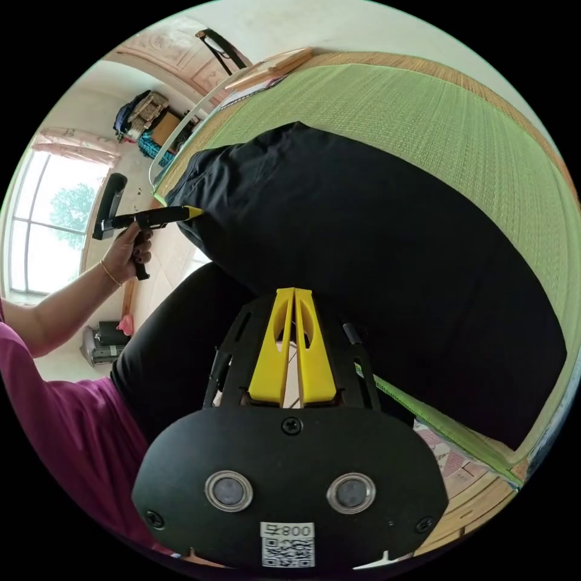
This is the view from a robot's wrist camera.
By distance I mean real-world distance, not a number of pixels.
Query: Any idea how far pixel (141, 290) is from pixel (394, 249)? No need to be exact. Say it as you would aloud.
Result: four hundred forty-two centimetres
Query: Given pixel (432, 371) and pixel (304, 166), return the one closer to the camera.
Result: pixel (432, 371)
Query: Give me the depth of pixel (141, 290). No need to be exact. Say it as you would aloud.
Result: two hundred eighty-nine centimetres
Query: Give me the range from the camera to pixel (350, 270). No need to be exact. Say it as you would aloud.
Result: twenty-seven centimetres
Query: What distance separates pixel (336, 262) from the camera? No need to be exact. Say it as you would aloud.
Result: twenty-eight centimetres
Query: Could you estimate how far pixel (394, 249) is from the camera? No need to be exact. Say it as you would aloud.
Result: twenty-four centimetres
Query: Checking: how far is pixel (381, 173) from my camera right now? No need to be exact. Say it as you would aloud.
Result: twenty-six centimetres
Query: What is the true 3D distance from pixel (381, 173) to pixel (336, 262)? No need to be exact. Say it as you would aloud.
Result: twenty-one centimetres
